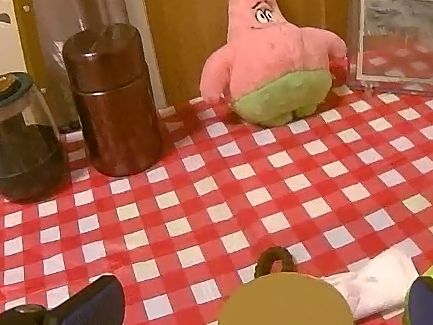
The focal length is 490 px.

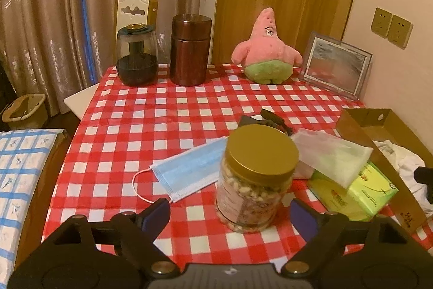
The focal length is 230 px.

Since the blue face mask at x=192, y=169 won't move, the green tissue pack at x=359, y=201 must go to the left in the image to meet it.
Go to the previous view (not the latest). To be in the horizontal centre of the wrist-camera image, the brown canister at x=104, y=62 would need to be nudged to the right.
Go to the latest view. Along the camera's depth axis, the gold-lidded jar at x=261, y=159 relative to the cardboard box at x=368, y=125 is closer.
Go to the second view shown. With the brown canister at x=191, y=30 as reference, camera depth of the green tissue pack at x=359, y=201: closer.
